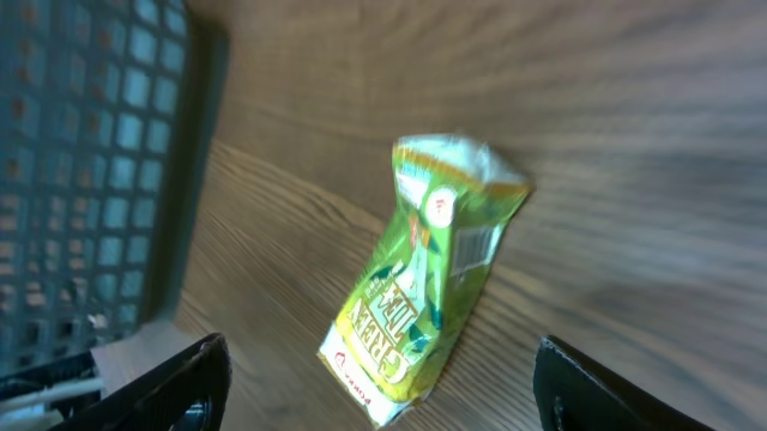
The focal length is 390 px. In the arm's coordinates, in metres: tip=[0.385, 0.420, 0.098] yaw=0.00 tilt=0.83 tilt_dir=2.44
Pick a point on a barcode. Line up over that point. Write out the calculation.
Barcode: at (475, 243)
Spot straight below the gripper: (528, 304)
Error right in the picture ≈ -0.013 m
Error up in the picture ≈ 0.027 m
Picture right, in the arm's axes = (cos(yaw), sin(yaw)) = (cos(0.00), sin(0.00)) = (1.000, 0.000)
Picture up, in the arm's axes = (-sin(yaw), cos(yaw)) = (0.000, 1.000)
Move = error right × picture right + error up × picture up = -0.013 × (1.000, 0.000) + 0.027 × (0.000, 1.000) = (-0.013, 0.027) m
Goal = tip + move = (0.385, 0.420) + (-0.013, 0.027) = (0.372, 0.447) m
Length of the move = √((-0.013)² + 0.027²) = 0.030 m
Already lined up (within 0.02 m)? 0.030 ≥ 0.02, so no
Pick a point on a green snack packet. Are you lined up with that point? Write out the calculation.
Green snack packet: at (461, 192)
Spot straight below the gripper: (528, 304)
Error right in the picture ≈ -0.008 m
Error up in the picture ≈ 0.046 m
Picture right, in the arm's axes = (cos(yaw), sin(yaw)) = (cos(0.00), sin(0.00)) = (1.000, 0.000)
Picture up, in the arm's axes = (-sin(yaw), cos(yaw)) = (0.000, 1.000)
Move = error right × picture right + error up × picture up = -0.008 × (1.000, 0.000) + 0.046 × (0.000, 1.000) = (-0.008, 0.046) m
Goal = tip + move = (0.385, 0.420) + (-0.008, 0.046) = (0.377, 0.466) m
Length of the move = √((-0.008)² + 0.046²) = 0.047 m
Lined up (within 0.02 m)? 0.047 ≥ 0.02, so no
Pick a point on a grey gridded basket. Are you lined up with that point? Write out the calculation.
Grey gridded basket: at (113, 64)
Spot straight below the gripper: (528, 304)
Error right in the picture ≈ -0.288 m
Error up in the picture ≈ 0.166 m
Picture right, in the arm's axes = (cos(yaw), sin(yaw)) = (cos(0.00), sin(0.00)) = (1.000, 0.000)
Picture up, in the arm's axes = (-sin(yaw), cos(yaw)) = (0.000, 1.000)
Move = error right × picture right + error up × picture up = -0.288 × (1.000, 0.000) + 0.166 × (0.000, 1.000) = (-0.288, 0.166) m
Goal = tip + move = (0.385, 0.420) + (-0.288, 0.166) = (0.097, 0.586) m
Length of the move = √((-0.288)² + 0.166²) = 0.332 m
Lined up (within 0.02 m)? 0.332 ≥ 0.02, so no
